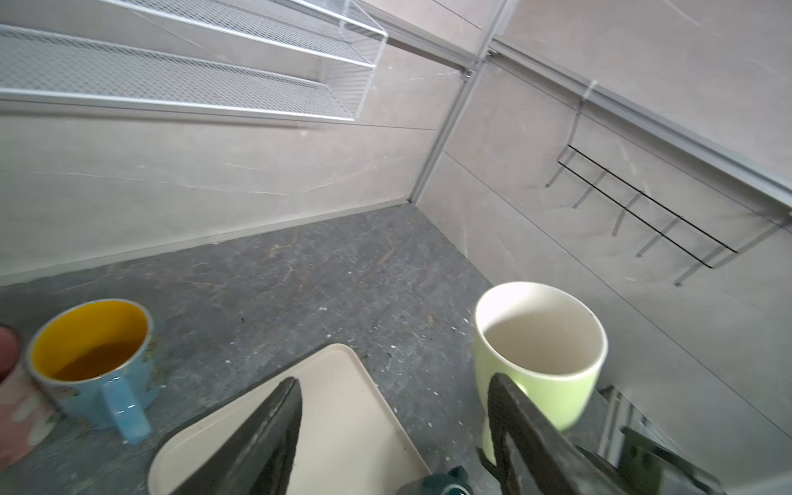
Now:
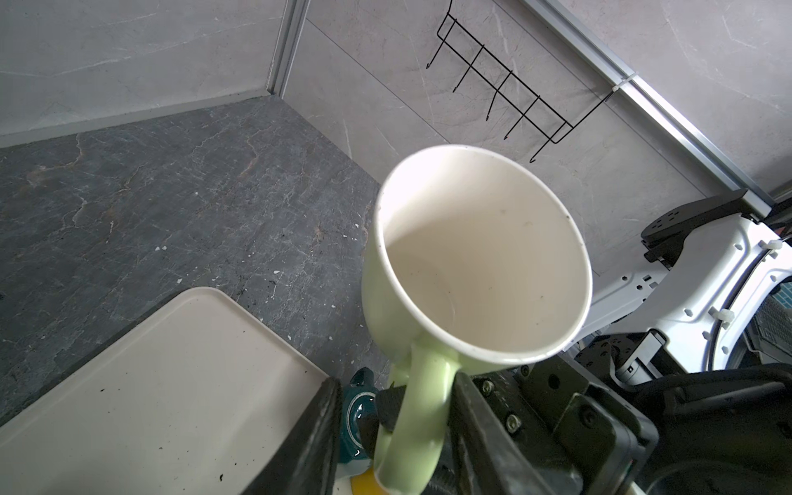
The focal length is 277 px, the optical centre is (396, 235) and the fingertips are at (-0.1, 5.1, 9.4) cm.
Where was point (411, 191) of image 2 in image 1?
[505, 305]
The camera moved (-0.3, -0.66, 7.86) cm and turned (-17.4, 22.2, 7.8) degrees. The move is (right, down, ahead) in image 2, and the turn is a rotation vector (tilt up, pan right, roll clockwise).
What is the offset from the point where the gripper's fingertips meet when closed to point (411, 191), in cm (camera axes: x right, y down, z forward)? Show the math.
In image 1: (505, 305)
Lens distortion: small, but non-square pixels can throw off triangulation
Depth: about 11.3 cm
Right of the camera = (x - centre x) * depth / focal length = (411 - 396) * 11.3 / 277 = 0.6 cm
Down from the camera = (y - centre y) * depth / focal length = (191 - 235) * 11.3 / 277 = -1.8 cm
From the fingertips = (right, down, depth) - fingertips = (0.6, -1.8, 11.3) - (-0.1, 5.1, 9.4) = (0.7, -6.9, 1.9) cm
Is that point where the fingertips would close? no
